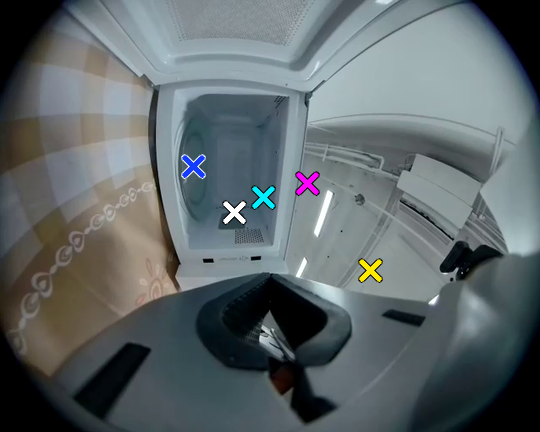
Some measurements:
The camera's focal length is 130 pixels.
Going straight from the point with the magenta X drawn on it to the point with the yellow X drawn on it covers 3.059 m.
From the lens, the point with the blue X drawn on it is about 0.257 m away.
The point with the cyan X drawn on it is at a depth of 0.421 m.
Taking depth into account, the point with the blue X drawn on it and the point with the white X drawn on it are 0.195 m apart.
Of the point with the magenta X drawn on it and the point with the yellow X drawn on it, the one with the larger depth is the point with the magenta X drawn on it.
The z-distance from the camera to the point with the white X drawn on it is 0.410 m.
